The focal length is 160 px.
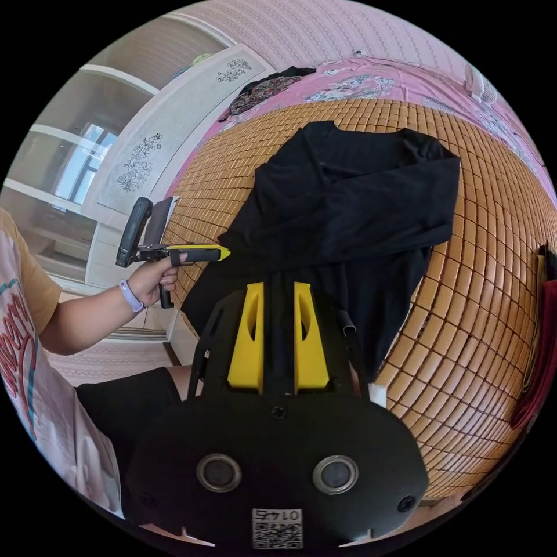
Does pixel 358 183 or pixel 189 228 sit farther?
pixel 189 228

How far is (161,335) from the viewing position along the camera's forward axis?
60.68 inches

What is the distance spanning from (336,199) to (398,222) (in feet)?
0.343

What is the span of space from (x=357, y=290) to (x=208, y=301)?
0.317 meters

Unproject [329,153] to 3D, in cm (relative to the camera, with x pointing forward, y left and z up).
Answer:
(27.2, -10.7, 27.9)

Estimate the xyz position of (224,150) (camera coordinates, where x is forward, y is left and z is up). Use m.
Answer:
(0.560, 0.246, 0.598)

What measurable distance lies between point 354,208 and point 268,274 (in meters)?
0.182

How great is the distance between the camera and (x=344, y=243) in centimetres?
22.1

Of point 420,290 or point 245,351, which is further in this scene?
point 420,290

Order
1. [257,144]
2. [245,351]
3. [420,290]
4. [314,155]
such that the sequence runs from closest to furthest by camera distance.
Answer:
[245,351]
[420,290]
[314,155]
[257,144]

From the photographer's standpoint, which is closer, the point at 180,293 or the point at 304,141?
the point at 304,141

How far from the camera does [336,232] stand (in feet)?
0.748

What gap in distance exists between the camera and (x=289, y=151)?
309 mm

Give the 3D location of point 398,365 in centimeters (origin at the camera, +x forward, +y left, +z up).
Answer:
(16.7, -16.2, -11.1)

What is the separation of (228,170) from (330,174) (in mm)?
406

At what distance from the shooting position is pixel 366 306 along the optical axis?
0.647 ft

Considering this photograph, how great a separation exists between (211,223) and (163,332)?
5.945ft

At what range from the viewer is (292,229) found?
0.267m

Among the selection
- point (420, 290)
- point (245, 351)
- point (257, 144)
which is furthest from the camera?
point (257, 144)

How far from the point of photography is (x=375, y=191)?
0.207 meters

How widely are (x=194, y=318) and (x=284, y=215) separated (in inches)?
12.90

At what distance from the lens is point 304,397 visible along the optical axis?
47 mm

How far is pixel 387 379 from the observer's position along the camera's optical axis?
17.0 cm
